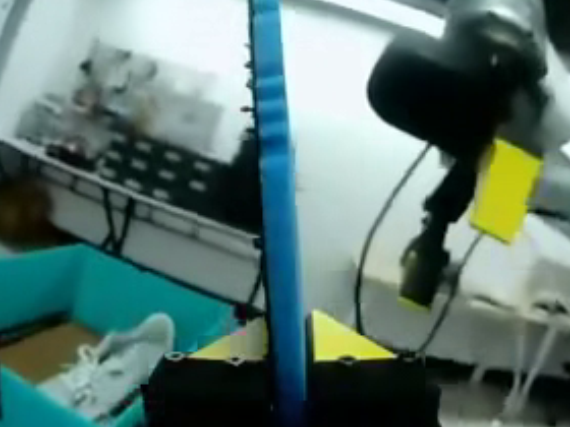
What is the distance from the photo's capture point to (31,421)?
10.82 inches

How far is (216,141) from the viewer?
9.406 ft

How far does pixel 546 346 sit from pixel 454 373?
0.855 meters

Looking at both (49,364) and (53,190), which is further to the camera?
(53,190)

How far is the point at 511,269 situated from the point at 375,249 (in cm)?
117.2

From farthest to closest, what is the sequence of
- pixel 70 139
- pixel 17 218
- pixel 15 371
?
pixel 70 139, pixel 17 218, pixel 15 371

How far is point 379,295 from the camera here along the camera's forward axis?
3.175 m

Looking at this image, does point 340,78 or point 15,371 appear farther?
point 340,78

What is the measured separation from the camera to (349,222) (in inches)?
121.19

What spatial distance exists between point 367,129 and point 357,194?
0.479 meters

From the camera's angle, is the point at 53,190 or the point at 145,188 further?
the point at 53,190

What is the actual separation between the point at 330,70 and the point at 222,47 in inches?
33.75

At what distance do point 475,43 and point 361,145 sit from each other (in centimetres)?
282.6

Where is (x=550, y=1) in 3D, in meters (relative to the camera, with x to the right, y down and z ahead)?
(2.158, -1.643, 2.667)

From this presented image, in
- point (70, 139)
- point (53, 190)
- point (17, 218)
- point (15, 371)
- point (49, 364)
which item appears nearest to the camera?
point (15, 371)

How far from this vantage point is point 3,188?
2757 mm

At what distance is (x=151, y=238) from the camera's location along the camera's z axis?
3.221m

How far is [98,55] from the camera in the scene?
3.161 m

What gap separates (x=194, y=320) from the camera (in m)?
0.661

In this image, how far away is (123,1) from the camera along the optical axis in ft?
10.405

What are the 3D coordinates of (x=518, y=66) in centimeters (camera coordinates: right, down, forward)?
(17.2, -10.4, 26.9)

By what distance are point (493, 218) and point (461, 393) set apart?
318.8 cm

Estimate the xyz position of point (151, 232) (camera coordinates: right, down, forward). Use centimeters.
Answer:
(-102.5, 16.7, 321.6)
